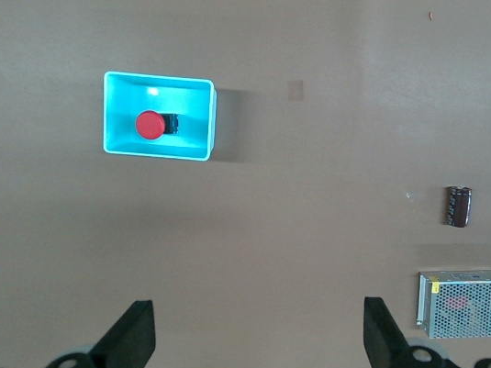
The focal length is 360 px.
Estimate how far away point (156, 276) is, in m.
0.59
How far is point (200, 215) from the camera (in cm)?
57.5
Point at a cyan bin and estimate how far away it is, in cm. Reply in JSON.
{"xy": [158, 80], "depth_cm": 49.2}
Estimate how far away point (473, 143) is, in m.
0.56
